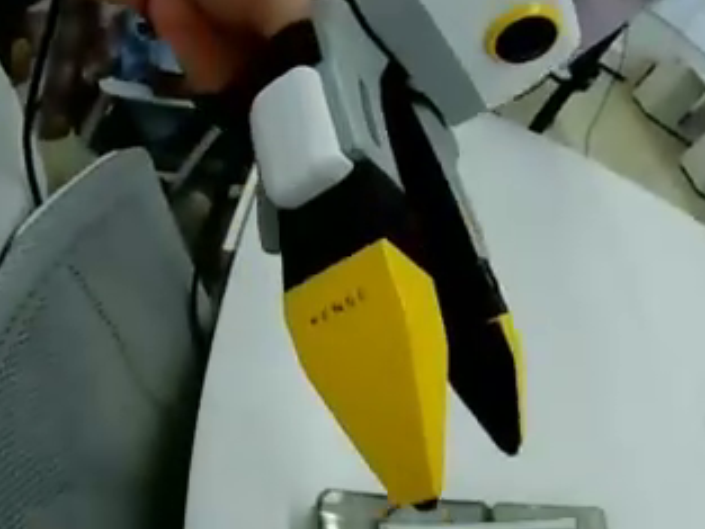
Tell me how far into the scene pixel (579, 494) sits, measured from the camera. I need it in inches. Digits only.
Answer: 13.4
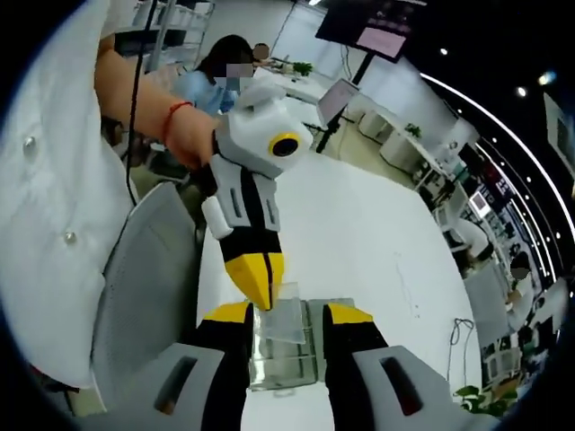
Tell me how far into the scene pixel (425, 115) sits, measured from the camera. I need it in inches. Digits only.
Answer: 146.1
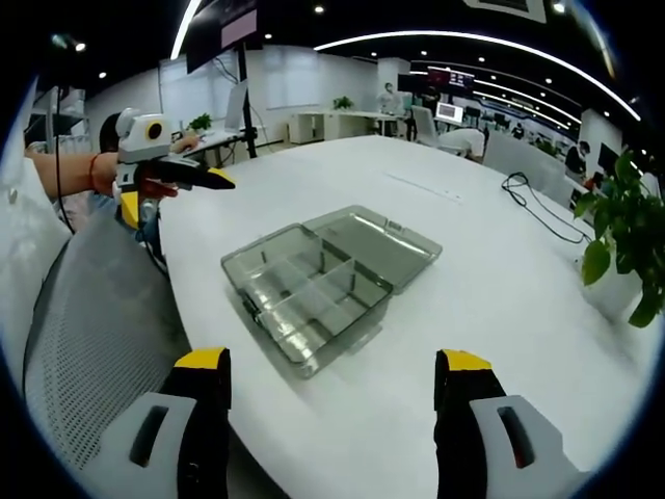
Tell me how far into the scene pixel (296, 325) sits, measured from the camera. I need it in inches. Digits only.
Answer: 8.5
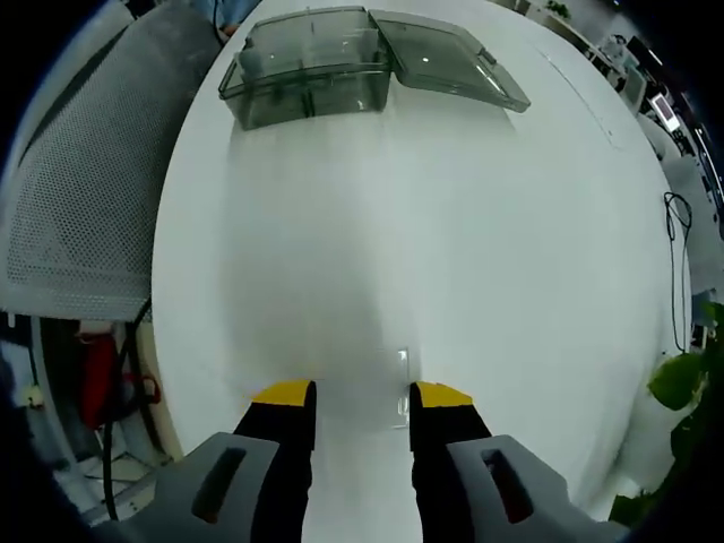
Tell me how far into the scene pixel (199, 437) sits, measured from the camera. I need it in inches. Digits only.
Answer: 4.3
